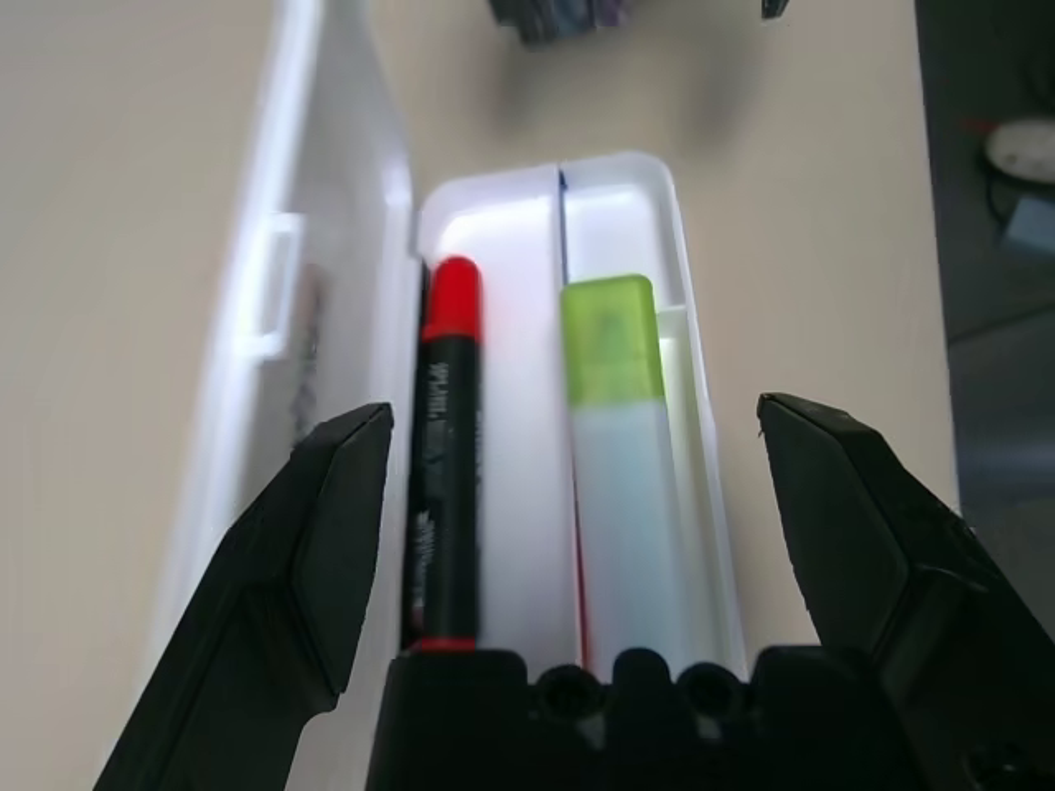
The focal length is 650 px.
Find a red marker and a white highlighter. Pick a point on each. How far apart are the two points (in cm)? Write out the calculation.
Red marker: at (447, 470), depth ≈ 18.1 cm
White highlighter: at (618, 478), depth ≈ 16.9 cm
Offset in the image plane ≈ 4.6 cm
Depth offset = 18.1 − 16.9 = 1.2 cm
Distance = √(offset in the image plane² + depth offset²) = √(4.6² + 1.2²) = 4.8 cm
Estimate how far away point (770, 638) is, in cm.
16.1
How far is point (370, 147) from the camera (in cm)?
19.3
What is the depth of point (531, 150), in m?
0.245
